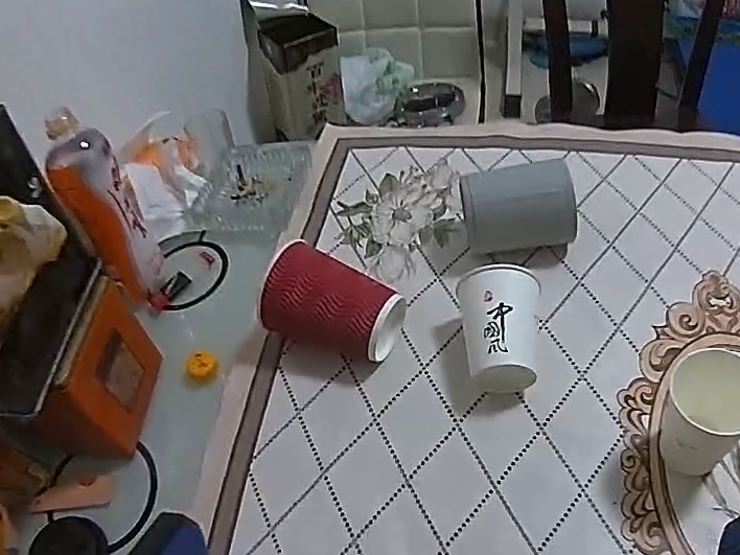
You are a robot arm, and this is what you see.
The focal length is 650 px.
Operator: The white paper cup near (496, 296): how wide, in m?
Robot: 0.060m
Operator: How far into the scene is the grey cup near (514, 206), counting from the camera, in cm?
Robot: 58.3cm
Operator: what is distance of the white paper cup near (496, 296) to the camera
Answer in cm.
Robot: 52.2cm
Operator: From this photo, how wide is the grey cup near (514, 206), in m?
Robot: 0.104m
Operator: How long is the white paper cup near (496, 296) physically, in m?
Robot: 0.105m
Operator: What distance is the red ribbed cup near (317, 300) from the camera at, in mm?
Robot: 526mm
